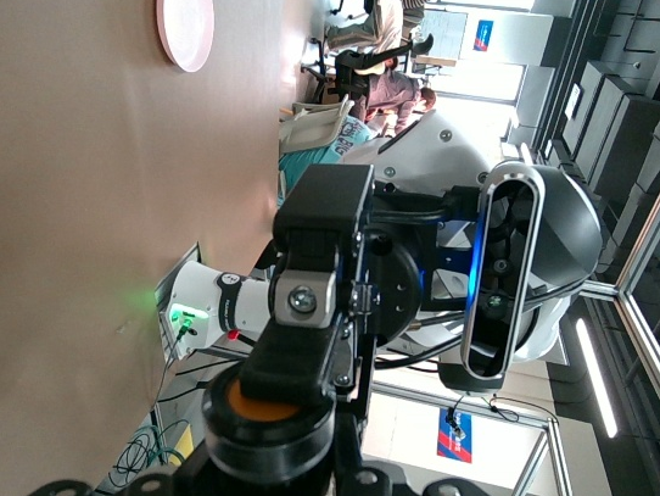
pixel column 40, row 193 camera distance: 61 centimeters
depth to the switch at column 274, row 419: 12 centimeters
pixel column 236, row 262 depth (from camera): 140 centimeters
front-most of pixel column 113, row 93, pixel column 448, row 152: pixel column 448, row 152
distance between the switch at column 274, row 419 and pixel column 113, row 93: 74 centimeters
